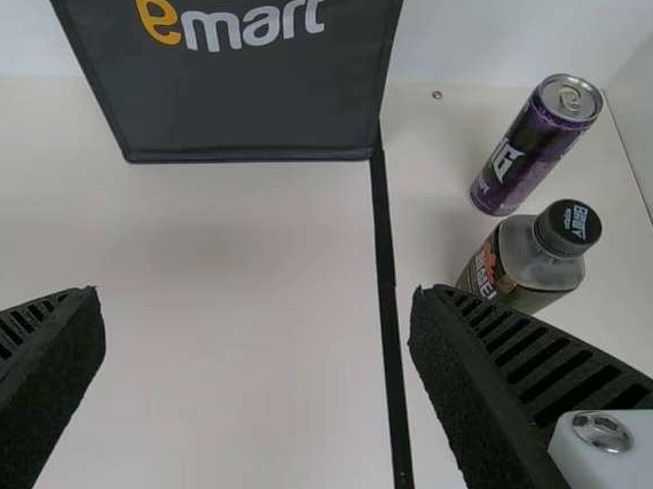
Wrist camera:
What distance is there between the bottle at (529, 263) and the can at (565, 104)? The segment joining the bottle at (529, 263) and the can at (565, 104) has a length of 6 inches.
